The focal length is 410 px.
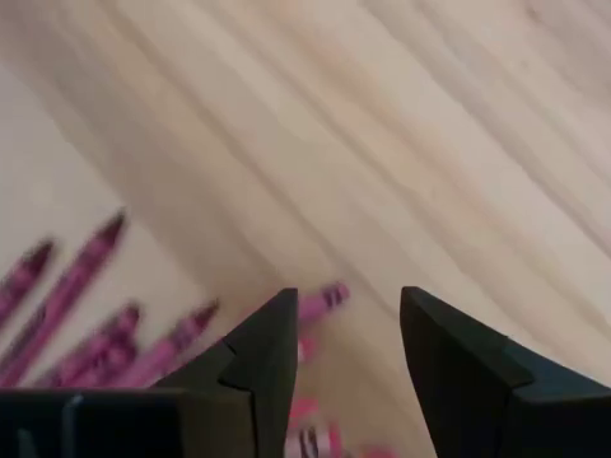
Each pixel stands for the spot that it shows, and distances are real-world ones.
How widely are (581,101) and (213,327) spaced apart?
208 mm

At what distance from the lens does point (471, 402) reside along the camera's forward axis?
6.8 cm

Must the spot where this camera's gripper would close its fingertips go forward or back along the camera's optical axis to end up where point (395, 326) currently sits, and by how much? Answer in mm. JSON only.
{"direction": "forward", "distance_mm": 66}

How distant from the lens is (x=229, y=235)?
176 millimetres

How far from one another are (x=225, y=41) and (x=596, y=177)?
0.190 m

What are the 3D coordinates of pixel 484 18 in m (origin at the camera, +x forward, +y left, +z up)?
(0.207, -0.091, 0.108)

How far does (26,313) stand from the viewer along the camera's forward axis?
0.163 metres

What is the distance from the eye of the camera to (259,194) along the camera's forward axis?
181mm

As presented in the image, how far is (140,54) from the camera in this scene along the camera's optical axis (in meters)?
0.188

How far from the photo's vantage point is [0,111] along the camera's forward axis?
0.178 m

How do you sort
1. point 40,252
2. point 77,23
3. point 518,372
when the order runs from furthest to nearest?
point 77,23
point 40,252
point 518,372

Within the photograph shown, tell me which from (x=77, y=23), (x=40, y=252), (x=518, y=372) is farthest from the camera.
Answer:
(x=77, y=23)

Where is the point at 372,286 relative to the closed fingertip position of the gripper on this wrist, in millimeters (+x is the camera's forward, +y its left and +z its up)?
(68, -15, -6)

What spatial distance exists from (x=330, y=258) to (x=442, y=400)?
0.102 metres

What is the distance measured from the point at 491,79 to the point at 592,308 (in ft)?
0.389

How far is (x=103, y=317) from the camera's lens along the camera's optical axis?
16.6 cm

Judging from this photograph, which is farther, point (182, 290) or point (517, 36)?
point (517, 36)

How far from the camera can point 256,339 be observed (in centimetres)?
7.3

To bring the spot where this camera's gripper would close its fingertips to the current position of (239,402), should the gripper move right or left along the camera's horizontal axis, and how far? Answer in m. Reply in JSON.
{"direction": "left", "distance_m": 0.021}

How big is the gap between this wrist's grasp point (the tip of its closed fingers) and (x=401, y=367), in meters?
0.079

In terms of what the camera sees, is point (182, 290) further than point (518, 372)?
Yes

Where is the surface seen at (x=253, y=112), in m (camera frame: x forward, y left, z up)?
(0.188, 0.023, 0.053)

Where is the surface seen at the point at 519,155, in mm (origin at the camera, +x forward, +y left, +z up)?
(194, -103, 35)

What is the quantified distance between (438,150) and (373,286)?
0.071m

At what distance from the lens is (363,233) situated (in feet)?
0.594

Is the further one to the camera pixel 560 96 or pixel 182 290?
pixel 560 96

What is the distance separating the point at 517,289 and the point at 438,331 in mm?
123
